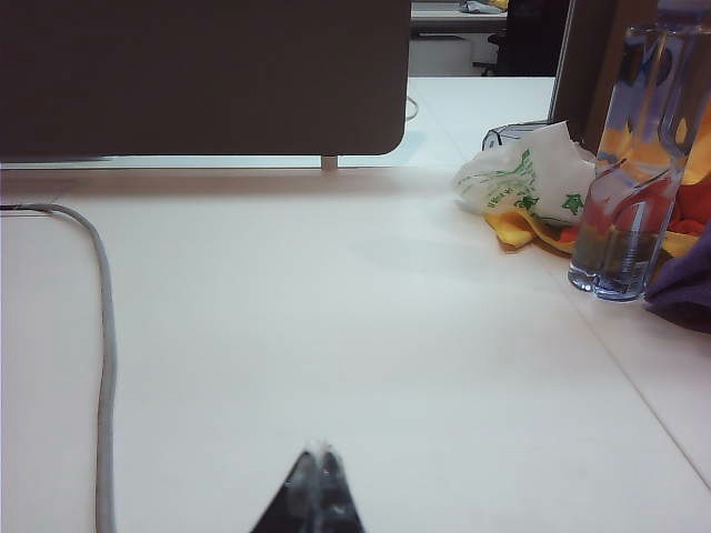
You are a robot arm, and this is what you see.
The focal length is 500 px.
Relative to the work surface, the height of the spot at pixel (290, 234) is 0cm.
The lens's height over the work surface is 23cm.
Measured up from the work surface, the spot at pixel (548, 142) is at 10cm.
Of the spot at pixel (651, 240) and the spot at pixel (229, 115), the spot at pixel (651, 240) is lower.
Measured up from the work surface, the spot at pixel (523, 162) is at 8cm.
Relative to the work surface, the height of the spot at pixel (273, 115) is 8cm.
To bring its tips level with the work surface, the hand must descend 15cm.
